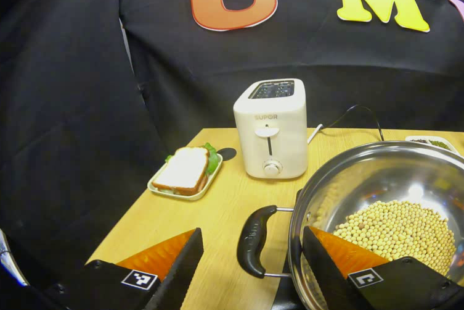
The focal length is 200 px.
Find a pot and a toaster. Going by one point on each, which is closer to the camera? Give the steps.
Pot: at (387, 171), depth ~ 20.9 cm
Toaster: at (270, 107), depth ~ 28.1 cm
Depths: 20.9 < 28.1
Answer: pot
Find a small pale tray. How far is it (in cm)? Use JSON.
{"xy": [151, 188], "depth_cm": 34.3}
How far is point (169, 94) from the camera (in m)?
0.597
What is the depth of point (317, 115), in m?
0.577
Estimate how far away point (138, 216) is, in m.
0.293
